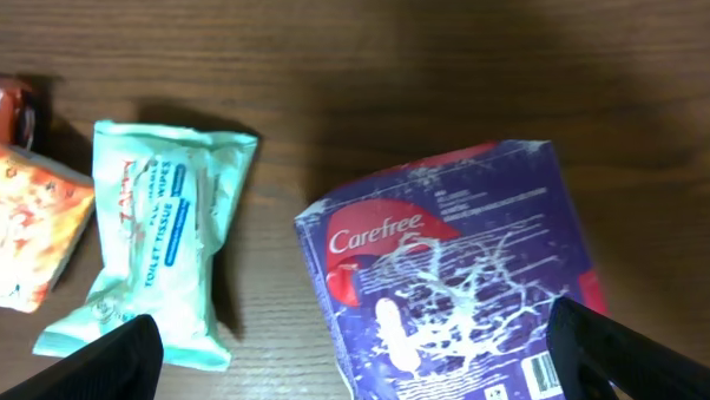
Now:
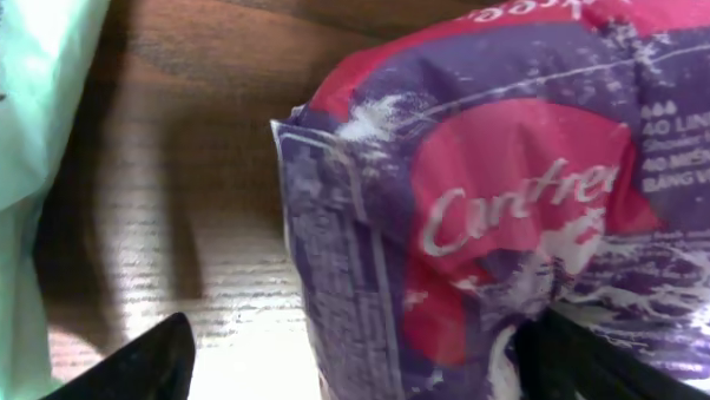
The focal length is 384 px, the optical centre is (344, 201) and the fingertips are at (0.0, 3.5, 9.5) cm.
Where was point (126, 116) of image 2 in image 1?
[248, 218]
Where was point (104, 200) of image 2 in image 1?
[236, 255]
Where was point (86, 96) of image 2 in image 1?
[236, 210]
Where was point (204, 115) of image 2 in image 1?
[281, 216]
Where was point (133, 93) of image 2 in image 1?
[251, 208]
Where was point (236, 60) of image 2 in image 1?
[297, 190]
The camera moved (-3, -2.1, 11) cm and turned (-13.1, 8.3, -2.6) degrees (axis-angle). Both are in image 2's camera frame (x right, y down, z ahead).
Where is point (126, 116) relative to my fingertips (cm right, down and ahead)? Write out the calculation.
Same point in image 1: (248, 218)
Lens distortion: small
Without the rotation = (248, 218) rotated by (13.1, -8.3, 2.6) degrees = (185, 122)
Shift in x = 185 - 126 = 59 px
Pixels from centre = 185 - 344 = -159 px
Depth = (focal length * move right - pixels from centre * move ahead) / shift = (384 * (-3) - (-159) * 11) / 59 = (-1152 - (-1749)) / 59 = 597 / 59 = 10.1 cm
Right of the camera = (x - centre x) * depth / focal length = (126 - 344) * 10.1 / 384 = -5.7 cm
Down from the camera = (y - centre y) * depth / focal length = (116 - 201) * 10.1 / 384 = -2.2 cm
From the fingertips = (right, down, depth) - fingertips = (-5.7, -2.2, 10.1) - (0.0, 3.5, 9.5) = (-5.7, -5.7, 0.6) cm
Would closing now pinch that exact spot? no
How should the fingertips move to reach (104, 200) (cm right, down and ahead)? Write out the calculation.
Same point in image 1: (236, 255)
Lens distortion: small
Without the rotation = (236, 255) rotated by (13.1, -8.3, 2.6) degrees = (173, 161)
Shift in x = 173 - 104 = 69 px
Pixels from centre = 173 - 344 = -171 px
Depth = (focal length * move right - pixels from centre * move ahead) / shift = (384 * (-3) - (-171) * 11) / 69 = (-1152 - (-1881)) / 69 = 729 / 69 = 10.6 cm
Right of the camera = (x - centre x) * depth / focal length = (104 - 344) * 10.6 / 384 = -6.6 cm
Down from the camera = (y - centre y) * depth / focal length = (200 - 201) * 10.6 / 384 = 0.0 cm
From the fingertips = (right, down, depth) - fingertips = (-6.6, 0.0, 10.6) - (0.0, 3.5, 9.5) = (-6.6, -3.5, 1.1) cm
Would closing now pinch that exact spot? no
